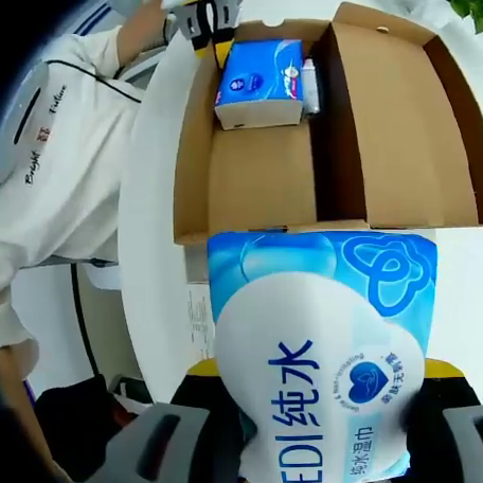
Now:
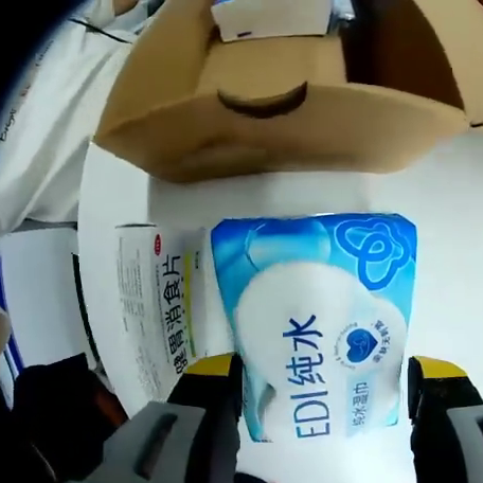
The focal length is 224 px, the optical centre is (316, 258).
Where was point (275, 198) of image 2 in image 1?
hidden
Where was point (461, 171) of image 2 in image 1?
hidden
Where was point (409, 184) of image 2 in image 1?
hidden
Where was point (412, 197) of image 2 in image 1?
hidden
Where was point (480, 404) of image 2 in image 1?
on the gripper
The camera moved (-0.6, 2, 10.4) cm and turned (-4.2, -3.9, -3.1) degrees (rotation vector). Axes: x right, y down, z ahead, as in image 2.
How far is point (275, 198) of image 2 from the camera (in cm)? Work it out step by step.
In image 1: hidden, so can't triangulate
Estimated depth ≈ 14.5 cm
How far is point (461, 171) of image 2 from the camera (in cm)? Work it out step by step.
In image 1: hidden, so can't triangulate
Estimated depth ≈ 15.3 cm
